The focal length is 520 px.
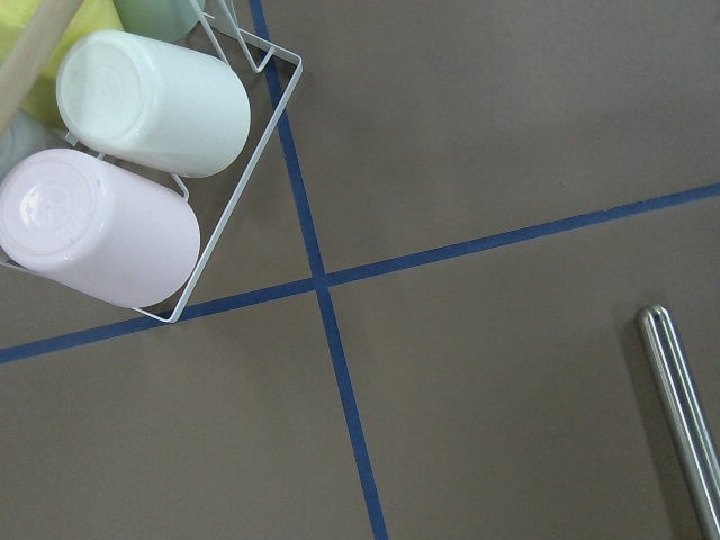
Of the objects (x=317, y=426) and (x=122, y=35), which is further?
(x=317, y=426)

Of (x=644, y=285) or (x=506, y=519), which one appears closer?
(x=506, y=519)

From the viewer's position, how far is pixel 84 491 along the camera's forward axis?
1.200 ft

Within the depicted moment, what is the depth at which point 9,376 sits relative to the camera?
374mm

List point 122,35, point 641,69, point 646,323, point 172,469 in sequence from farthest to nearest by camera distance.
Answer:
point 641,69, point 646,323, point 172,469, point 122,35

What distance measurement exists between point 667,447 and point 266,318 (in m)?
0.317

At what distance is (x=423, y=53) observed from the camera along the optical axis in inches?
16.92

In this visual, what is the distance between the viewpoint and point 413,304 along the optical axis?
1.309 feet

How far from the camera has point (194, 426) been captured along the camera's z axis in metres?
0.376

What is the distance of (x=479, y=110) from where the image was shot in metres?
0.425

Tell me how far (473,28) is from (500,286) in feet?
0.710

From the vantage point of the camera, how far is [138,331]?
0.384m

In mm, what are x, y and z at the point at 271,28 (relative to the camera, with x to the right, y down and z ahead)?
(-72, -199, 425)

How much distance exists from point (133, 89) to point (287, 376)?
221 mm

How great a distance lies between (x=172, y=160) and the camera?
0.921 ft

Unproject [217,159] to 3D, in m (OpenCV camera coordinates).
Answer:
(-0.083, -0.067, 0.306)

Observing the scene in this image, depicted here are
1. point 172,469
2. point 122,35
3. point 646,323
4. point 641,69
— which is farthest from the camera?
point 641,69

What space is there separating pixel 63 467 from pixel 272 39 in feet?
1.176

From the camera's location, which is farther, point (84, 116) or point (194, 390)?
point (194, 390)

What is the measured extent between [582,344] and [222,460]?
0.924ft

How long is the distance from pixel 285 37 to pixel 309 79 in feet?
0.135

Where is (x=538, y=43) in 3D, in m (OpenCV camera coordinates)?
(0.149, -0.192, 0.437)

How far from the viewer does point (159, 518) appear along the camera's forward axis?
366 millimetres
